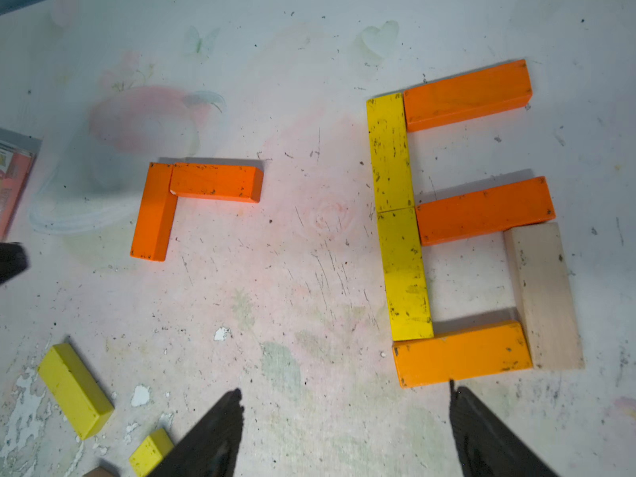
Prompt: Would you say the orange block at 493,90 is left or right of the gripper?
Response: right

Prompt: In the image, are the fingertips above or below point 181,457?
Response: above

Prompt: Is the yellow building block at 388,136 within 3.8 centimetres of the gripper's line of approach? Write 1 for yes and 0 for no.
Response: 0

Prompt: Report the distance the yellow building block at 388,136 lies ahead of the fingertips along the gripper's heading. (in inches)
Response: 6.6 inches

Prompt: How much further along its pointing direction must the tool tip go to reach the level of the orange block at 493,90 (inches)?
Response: 6.7 inches

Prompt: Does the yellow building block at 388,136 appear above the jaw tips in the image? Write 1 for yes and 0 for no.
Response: 1

